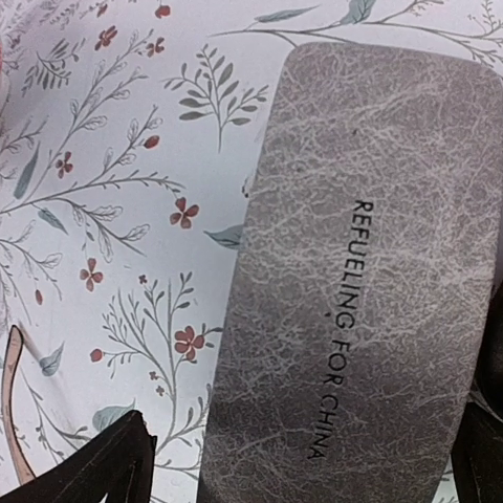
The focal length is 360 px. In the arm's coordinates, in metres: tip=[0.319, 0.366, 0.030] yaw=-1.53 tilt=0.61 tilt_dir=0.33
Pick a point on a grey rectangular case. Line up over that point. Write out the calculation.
Grey rectangular case: at (362, 288)
Going straight down, the gripper lands at: (301, 432)
Offset right in the picture: about 0.018 m
Offset up in the picture: about 0.040 m
Picture right, in the arm's axes = (cos(yaw), sin(yaw)) = (cos(-1.53), sin(-1.53)) = (0.041, -0.999)
Picture up, in the arm's axes = (-sin(yaw), cos(yaw)) = (0.999, 0.041)
Move = offset right * picture right + offset up * picture up = 0.018 * (0.041, -0.999) + 0.040 * (0.999, 0.041) = (0.041, -0.016) m
Goal = tip + move = (0.319, 0.366) + (0.041, -0.016) = (0.360, 0.350) m
Length of the move = sqrt(0.041^2 + (-0.016)^2) = 0.044 m
Lined up to begin with (within 0.02 m)? 0.044 >= 0.02, so no
